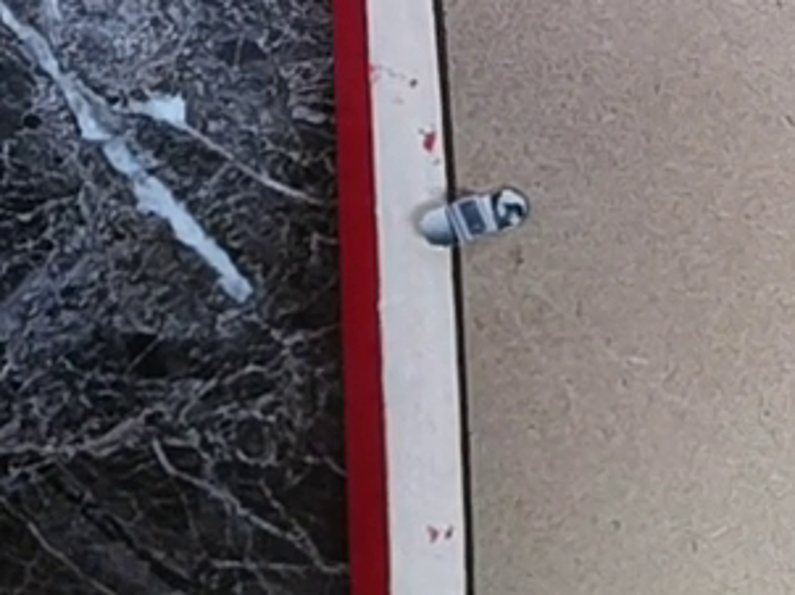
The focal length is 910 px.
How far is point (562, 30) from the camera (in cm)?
16.7
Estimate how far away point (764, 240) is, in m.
0.161
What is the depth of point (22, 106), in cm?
16.9
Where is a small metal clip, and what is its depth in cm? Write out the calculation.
Position in the image: (480, 217)
Edge pixels: (425, 231), (526, 202)
Apparent size = sqrt((526 - 425)**2 + (231 - 202)**2) = 105 px
Real size ~ 1.9 cm
Distance = focal length * real size / apparent size = 910 * 1.9 / 105 = 16.5 cm
